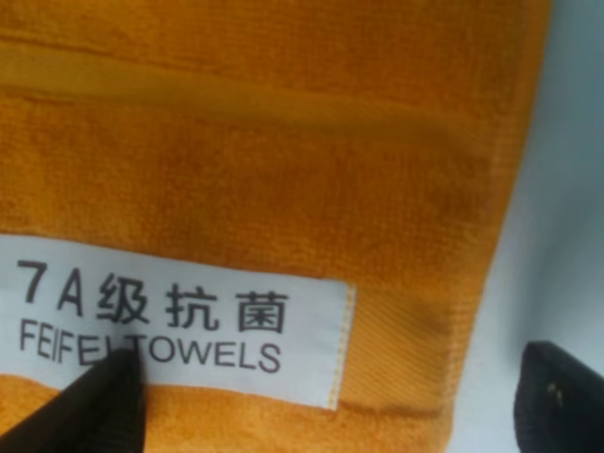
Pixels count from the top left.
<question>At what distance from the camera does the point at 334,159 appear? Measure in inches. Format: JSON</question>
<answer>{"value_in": 4.4}</answer>
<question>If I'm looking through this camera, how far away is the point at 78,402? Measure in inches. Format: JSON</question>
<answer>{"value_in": 3.8}</answer>
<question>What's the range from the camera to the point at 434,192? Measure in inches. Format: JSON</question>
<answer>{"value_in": 4.4}</answer>
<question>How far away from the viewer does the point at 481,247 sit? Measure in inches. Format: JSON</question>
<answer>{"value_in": 4.5}</answer>
